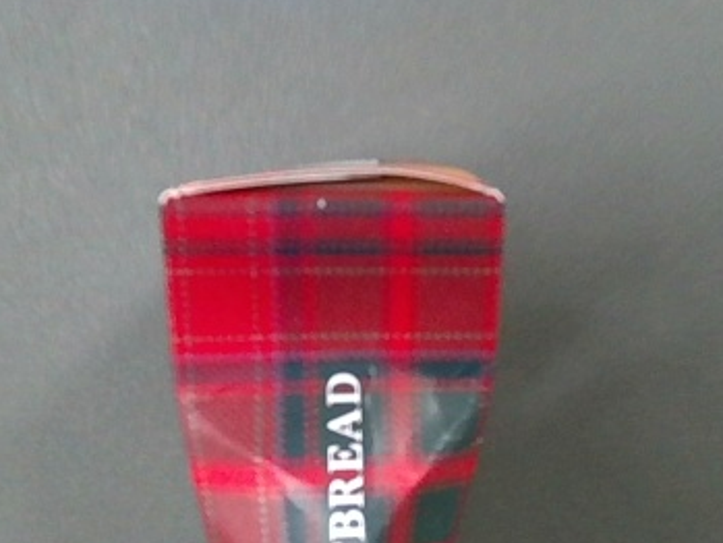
Depth comparison between the box near (332, 419) and the spot at pixel (678, 390): which is farther?
(a) the spot at pixel (678, 390) (b) the box near (332, 419)
a
Find the depth of the spot at pixel (576, 378).
(a) 13.0 centimeters (b) 36.3 centimeters (c) 21.7 centimeters
c
Am I right that the spot at pixel (719, 11) is closer to the camera than the spot at pixel (413, 195), or not?
(a) No (b) Yes
a
Please report the distance between the lens and the spot at pixel (112, 330).
(a) 6.5 centimeters (b) 20.6 centimeters (c) 3.6 centimeters (d) 11.6 centimeters
b
Camera-to-spot at pixel (552, 529) range?
(a) 22.0 centimeters (b) 4.7 centimeters (c) 2.2 centimeters (d) 10.2 centimeters
a
From where this photo was taken, how far away is the spot at pixel (52, 396)?
(a) 106.8 centimeters (b) 35.7 centimeters (c) 20.6 centimeters (d) 61.7 centimeters
c
How far apart, point to point, are the box near (332, 419) and the spot at pixel (552, 529)?
(a) 8.1 centimeters (b) 4.5 centimeters (c) 26.1 centimeters (d) 14.6 centimeters
d
